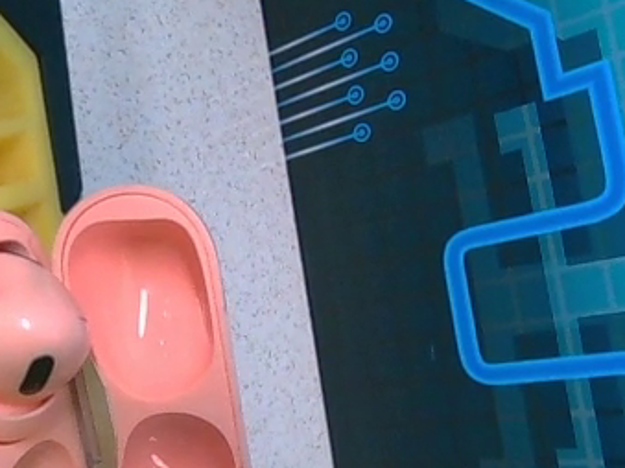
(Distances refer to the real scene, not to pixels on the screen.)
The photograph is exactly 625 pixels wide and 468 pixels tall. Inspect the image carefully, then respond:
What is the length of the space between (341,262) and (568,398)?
0.749ft

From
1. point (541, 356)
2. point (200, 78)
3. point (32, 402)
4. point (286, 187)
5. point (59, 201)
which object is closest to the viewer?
point (32, 402)

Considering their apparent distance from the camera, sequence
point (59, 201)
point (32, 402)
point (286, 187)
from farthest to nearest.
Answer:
point (286, 187) → point (59, 201) → point (32, 402)

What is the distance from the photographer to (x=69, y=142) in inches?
4.51

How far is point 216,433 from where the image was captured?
0.096m

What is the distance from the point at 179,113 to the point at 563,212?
320 mm

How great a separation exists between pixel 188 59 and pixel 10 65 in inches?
21.96

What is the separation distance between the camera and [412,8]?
2.217 feet

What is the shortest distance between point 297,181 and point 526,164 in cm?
21.7

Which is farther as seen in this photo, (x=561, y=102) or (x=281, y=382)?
(x=281, y=382)

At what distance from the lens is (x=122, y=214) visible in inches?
3.56

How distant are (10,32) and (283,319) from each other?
0.583 metres

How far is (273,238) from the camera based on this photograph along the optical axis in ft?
2.260

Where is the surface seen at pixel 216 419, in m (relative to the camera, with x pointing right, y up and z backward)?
(-0.013, -0.025, -0.096)

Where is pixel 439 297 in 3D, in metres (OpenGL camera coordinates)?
(0.109, -0.056, -0.650)

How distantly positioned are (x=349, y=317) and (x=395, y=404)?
0.296 feet

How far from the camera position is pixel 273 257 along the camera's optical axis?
682 millimetres

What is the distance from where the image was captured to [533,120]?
617 mm

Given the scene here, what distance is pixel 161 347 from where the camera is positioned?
97 mm

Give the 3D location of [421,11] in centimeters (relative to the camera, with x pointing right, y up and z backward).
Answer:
(9.4, 19.6, -67.2)

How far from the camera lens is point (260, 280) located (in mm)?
658

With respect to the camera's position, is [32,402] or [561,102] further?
[561,102]

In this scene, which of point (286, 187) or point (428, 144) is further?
point (286, 187)
